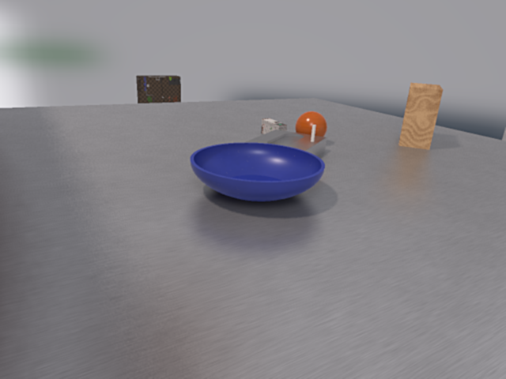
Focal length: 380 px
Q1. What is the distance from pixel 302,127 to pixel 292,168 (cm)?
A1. 22.9

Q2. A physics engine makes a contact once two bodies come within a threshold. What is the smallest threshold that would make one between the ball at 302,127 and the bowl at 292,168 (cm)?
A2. 19.5

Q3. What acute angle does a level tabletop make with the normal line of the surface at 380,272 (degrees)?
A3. 90

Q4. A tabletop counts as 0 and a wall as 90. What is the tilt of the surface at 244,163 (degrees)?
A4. 36

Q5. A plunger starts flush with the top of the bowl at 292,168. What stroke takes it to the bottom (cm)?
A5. 4.0

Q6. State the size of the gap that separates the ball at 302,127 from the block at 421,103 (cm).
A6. 16.6

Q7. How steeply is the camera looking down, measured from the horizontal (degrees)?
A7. 21

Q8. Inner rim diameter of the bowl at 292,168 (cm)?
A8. 17.3

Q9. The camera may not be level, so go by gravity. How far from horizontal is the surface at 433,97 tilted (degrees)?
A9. 90

